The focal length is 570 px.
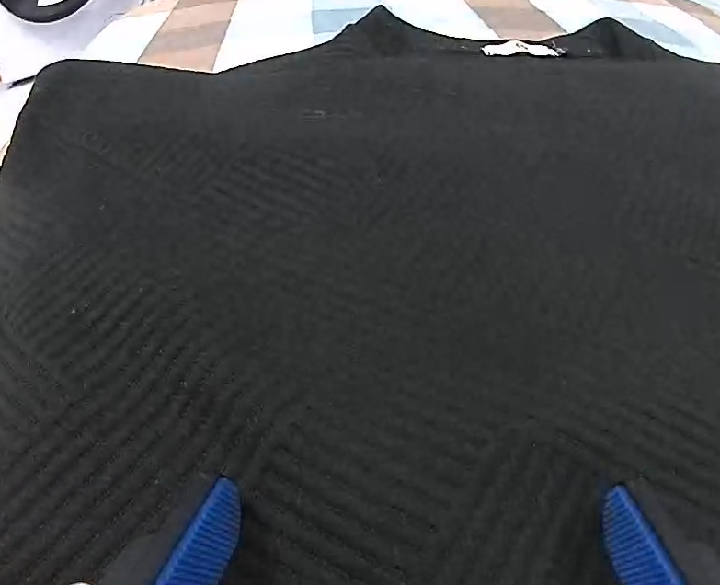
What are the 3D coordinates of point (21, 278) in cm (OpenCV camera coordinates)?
(-13.0, -0.8, 19.0)

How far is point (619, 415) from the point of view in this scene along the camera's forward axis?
14.3 centimetres

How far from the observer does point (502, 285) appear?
0.601 ft

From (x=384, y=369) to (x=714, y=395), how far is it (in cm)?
10.1

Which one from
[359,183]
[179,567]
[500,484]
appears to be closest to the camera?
[179,567]

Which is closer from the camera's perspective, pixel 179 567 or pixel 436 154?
pixel 179 567

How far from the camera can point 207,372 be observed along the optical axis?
0.527 ft

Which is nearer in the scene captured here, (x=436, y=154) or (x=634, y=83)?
(x=436, y=154)

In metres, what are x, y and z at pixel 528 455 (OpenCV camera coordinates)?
(0.043, 0.042, 0.137)

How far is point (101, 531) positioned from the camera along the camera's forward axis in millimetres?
123

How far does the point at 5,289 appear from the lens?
187 mm

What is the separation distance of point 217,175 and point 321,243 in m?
0.067

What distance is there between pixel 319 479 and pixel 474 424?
4.3 cm

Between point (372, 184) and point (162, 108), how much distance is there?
0.434 feet

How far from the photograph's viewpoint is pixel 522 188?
0.734 ft

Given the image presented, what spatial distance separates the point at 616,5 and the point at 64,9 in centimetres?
199.9

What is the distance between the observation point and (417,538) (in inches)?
4.87

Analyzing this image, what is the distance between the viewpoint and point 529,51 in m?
0.373

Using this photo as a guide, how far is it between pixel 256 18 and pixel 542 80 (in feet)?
0.932

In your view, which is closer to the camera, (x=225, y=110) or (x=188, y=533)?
(x=188, y=533)

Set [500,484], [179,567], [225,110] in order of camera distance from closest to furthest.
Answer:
[179,567]
[500,484]
[225,110]

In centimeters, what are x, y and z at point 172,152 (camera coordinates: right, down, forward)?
(-8.7, -6.5, 24.9)

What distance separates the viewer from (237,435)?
0.476 feet
